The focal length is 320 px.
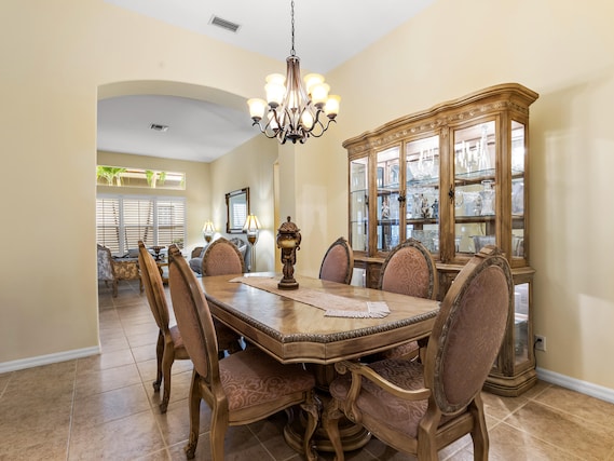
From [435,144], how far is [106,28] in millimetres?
3206

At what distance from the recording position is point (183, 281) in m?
1.32

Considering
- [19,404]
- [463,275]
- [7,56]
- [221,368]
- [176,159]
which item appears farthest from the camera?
[176,159]

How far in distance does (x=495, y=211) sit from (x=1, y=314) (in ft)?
13.1

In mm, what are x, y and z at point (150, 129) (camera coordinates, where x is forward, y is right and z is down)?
(5964, -2957, -1913)

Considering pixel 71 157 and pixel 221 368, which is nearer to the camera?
pixel 221 368

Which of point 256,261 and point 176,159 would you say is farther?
point 176,159

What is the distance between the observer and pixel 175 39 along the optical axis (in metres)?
3.32

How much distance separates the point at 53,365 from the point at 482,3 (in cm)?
478

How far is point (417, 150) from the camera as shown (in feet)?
9.47

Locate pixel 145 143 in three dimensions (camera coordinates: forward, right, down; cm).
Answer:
(686, -352, -190)

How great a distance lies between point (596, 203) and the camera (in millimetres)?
2236

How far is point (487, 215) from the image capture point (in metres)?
2.44

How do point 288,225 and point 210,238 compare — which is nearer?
point 288,225

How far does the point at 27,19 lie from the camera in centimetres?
266

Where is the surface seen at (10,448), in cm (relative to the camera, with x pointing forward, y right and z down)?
(168, -161, 118)

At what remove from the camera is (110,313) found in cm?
442

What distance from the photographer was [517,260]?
2.38 m

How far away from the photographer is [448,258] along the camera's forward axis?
2.55 metres

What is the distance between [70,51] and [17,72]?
47 cm

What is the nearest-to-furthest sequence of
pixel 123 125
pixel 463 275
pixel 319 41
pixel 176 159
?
1. pixel 463 275
2. pixel 319 41
3. pixel 123 125
4. pixel 176 159

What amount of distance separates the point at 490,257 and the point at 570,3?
2380 mm

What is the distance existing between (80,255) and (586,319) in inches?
160
